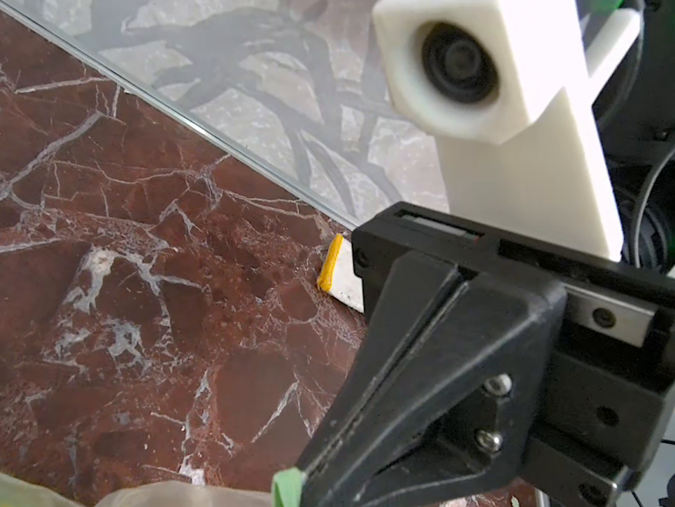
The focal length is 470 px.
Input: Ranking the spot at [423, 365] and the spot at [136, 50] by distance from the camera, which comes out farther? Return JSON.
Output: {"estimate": "spot at [136, 50]"}
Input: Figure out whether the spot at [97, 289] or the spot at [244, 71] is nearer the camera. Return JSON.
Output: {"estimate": "spot at [97, 289]"}
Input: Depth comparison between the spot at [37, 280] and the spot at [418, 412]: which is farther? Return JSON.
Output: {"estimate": "spot at [37, 280]"}
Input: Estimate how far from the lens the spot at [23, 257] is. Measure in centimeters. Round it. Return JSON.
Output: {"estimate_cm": 27}
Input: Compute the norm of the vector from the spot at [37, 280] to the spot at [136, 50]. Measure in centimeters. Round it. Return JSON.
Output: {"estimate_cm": 31}
